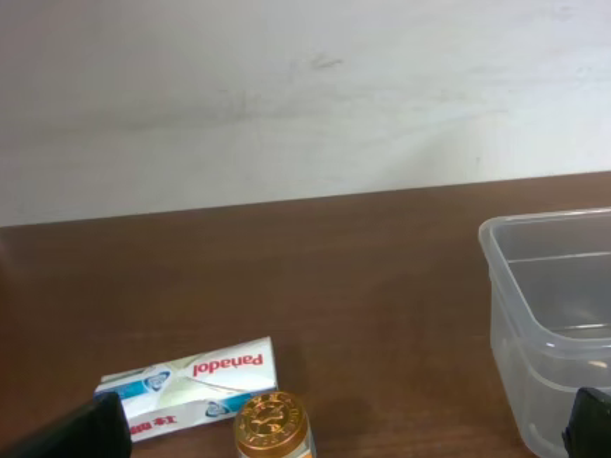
Does the ray from the fingers go within 50 mm of the small gold-lidded jar?
Answer: No
Which direction and how far sideways to align the fingertips with the box at <187, 392> in millimeters? No need to be exact.
Answer: 108 mm to the left
What's the approach distance from the fingertips to the small gold-lidded jar in millimeters? No need to be exact.
Answer: About 98 mm
How far ahead, along the approach direction, is the box at <187, 392> from the gripper fingers in millimeters? No need to be exact.
Answer: About 155 mm
